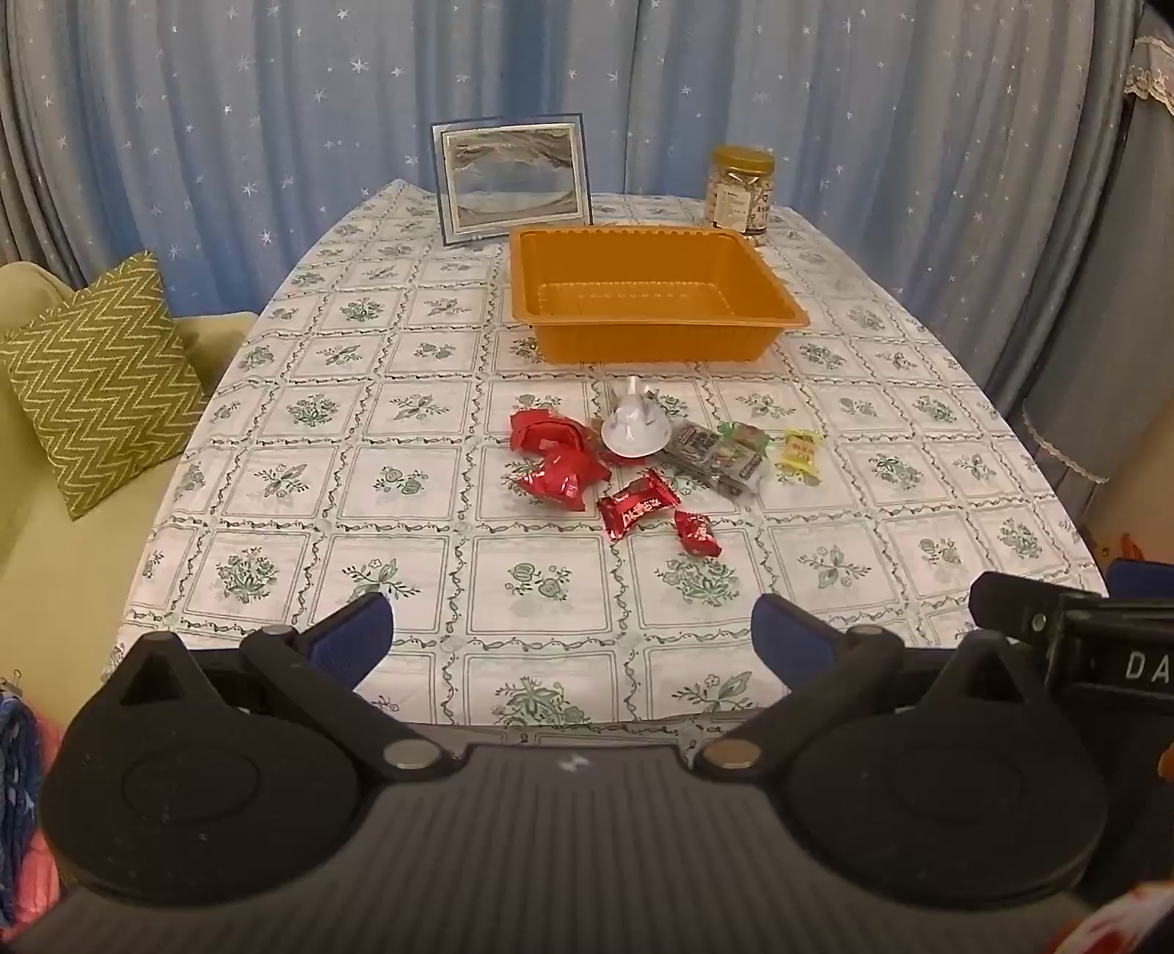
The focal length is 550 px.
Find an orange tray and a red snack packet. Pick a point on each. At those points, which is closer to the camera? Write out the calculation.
Orange tray: at (601, 293), depth ≈ 59.5 cm
Red snack packet: at (646, 494), depth ≈ 36.4 cm
Compare the depths: 36.4 < 59.5
Closer: red snack packet
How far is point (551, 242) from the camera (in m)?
0.575
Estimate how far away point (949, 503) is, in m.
0.378
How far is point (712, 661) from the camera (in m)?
0.291
